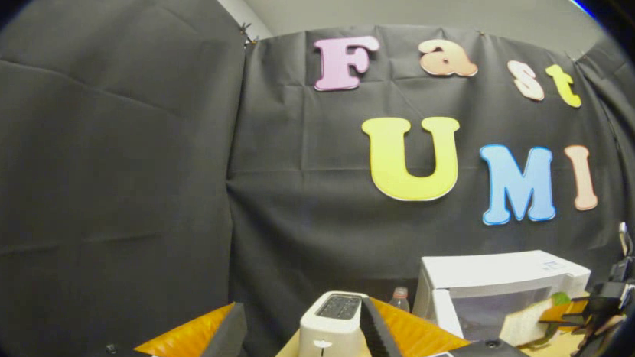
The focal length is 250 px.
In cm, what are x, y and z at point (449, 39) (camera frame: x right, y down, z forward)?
(67.3, -80.6, 90.9)

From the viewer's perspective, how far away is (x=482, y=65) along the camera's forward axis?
82.8 centimetres

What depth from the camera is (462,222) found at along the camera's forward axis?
2.343ft

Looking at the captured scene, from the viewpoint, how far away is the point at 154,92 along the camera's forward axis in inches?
23.01

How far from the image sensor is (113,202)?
0.44 metres

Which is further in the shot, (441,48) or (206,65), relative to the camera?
(441,48)

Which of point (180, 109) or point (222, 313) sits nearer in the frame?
point (222, 313)

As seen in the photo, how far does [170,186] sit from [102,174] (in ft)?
0.73

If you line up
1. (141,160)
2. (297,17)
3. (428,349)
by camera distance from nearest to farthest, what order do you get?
(428,349)
(141,160)
(297,17)

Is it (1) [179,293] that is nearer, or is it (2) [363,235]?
(1) [179,293]

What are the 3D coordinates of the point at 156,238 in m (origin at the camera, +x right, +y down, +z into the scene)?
(-0.434, 0.180, 0.539)

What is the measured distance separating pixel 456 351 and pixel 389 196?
0.74 m

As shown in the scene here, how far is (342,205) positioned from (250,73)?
802 mm

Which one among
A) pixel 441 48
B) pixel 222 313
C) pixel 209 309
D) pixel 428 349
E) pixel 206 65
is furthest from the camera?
pixel 441 48

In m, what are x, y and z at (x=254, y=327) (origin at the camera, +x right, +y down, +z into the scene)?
(-0.247, 0.681, 0.791)

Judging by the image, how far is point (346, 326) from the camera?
40.4 cm

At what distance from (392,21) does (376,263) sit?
2.58 meters

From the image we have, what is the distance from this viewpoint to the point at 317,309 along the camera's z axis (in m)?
0.49

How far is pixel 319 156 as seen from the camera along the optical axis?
86.3 centimetres

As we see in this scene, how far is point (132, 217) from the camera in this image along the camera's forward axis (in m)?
0.49

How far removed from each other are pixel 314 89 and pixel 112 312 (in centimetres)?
112.1

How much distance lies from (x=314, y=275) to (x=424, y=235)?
40.2 centimetres

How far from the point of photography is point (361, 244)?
29.94 inches
